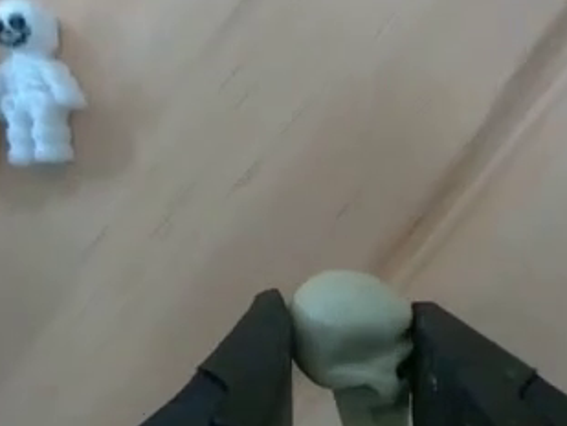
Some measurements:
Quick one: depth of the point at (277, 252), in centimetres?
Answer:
It's roughly 13.1 centimetres from the lens.
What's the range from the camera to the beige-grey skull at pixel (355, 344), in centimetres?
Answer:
It's roughly 9.5 centimetres from the lens.
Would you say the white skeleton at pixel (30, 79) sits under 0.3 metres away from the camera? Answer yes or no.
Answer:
Yes.
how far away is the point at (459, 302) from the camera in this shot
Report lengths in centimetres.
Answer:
Somewhere near 12.4 centimetres.
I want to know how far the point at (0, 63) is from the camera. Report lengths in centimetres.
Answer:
I'd say 13.1 centimetres.
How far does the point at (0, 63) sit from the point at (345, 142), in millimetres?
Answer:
It's about 77 millimetres.
